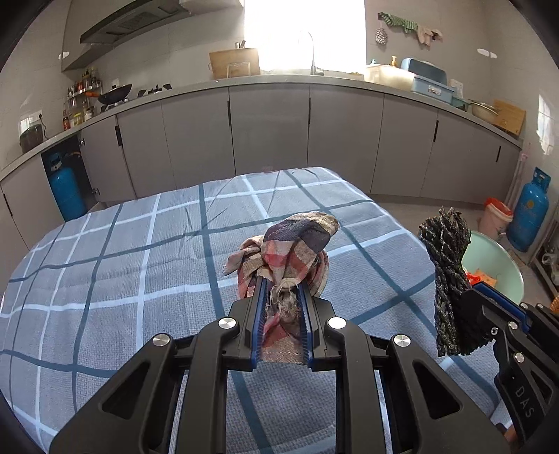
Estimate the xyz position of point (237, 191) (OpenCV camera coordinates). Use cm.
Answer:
(-8.7, -7.7, 43.2)

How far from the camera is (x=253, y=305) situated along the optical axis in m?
0.092

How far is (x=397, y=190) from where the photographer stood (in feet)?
4.210

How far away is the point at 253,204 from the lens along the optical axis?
39.7 cm

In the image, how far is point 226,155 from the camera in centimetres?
118.4

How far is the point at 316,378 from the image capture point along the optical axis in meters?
0.161

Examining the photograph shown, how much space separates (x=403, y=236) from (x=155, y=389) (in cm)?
36.7

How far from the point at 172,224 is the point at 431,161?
4.895 ft

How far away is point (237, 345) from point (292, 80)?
116.5 cm

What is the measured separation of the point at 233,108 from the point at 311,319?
118.7 centimetres

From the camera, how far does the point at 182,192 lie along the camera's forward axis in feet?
1.444

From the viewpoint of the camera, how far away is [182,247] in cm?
30.0

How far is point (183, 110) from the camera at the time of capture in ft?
3.289

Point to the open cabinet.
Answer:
(66, 192)

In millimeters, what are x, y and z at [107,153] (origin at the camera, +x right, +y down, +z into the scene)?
(-1240, -547, 1109)

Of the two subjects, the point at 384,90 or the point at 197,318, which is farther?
the point at 384,90

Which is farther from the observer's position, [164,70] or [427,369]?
[164,70]

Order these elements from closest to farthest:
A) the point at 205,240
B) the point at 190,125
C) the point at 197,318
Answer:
the point at 197,318, the point at 205,240, the point at 190,125
